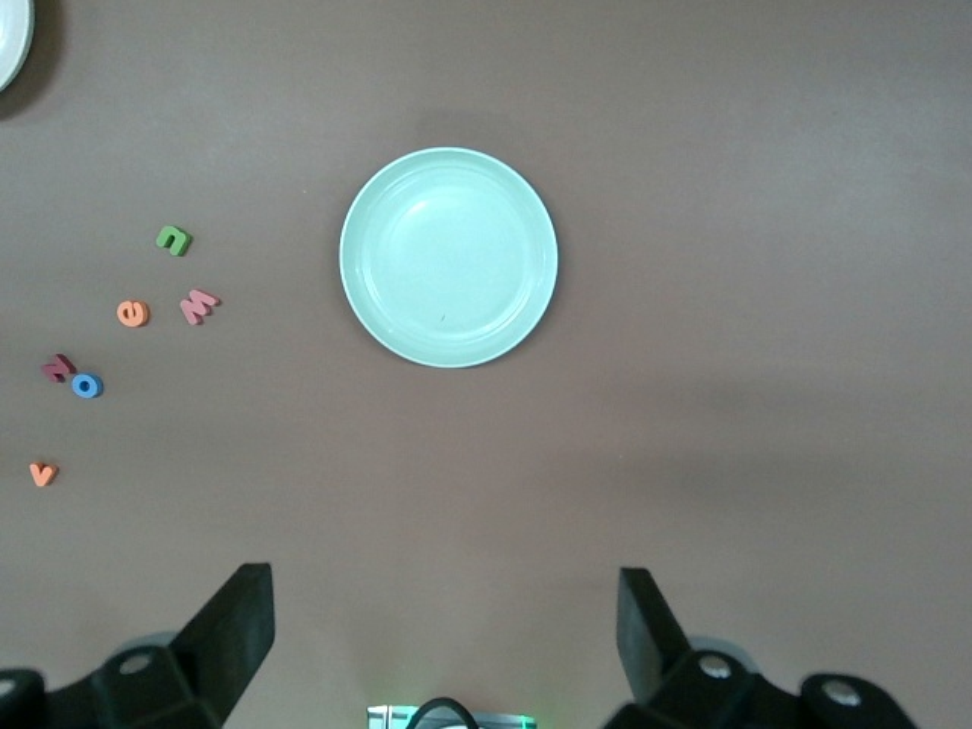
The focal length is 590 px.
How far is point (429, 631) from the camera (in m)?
0.650
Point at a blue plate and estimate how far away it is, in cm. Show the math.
Pixel: (447, 236)
Endpoints: (448, 148), (448, 366)
Size in the image = 366 - 148 = 218 px
Actual size ≈ 19.9 cm
Depth = focal length * actual size / size in the image = 590 * 19.9 / 218 = 53.9 cm
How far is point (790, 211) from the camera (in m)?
0.546
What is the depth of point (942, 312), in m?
0.564
